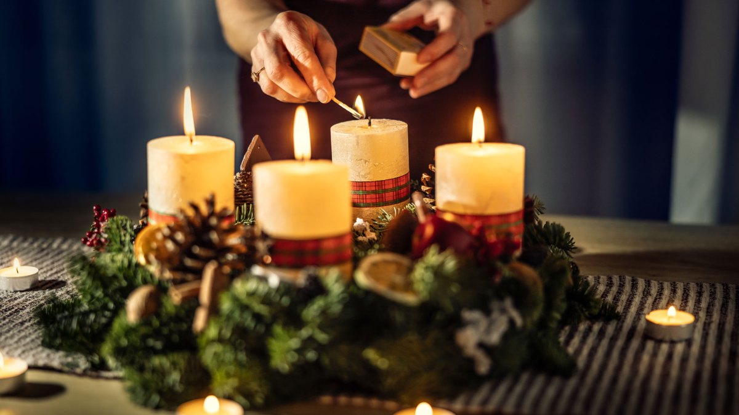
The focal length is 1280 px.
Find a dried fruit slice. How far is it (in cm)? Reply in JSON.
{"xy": [388, 277], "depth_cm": 93.9}
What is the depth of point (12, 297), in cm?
120.1
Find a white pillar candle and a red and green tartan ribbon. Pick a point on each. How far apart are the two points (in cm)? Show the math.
White pillar candle: at (303, 205), depth ≈ 95.1 cm
Red and green tartan ribbon: at (490, 223), depth ≈ 104.4 cm
Difference in the image plane ≈ 14.8 cm
Depth difference = 104.4 - 95.1 = 9.3 cm
Distance = √(difference in the image plane² + depth difference²) = √(14.8² + 9.3²) = 17.5 cm
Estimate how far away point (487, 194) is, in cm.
103.9
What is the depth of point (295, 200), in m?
0.951
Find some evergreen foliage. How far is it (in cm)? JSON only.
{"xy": [326, 325], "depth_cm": 91.2}
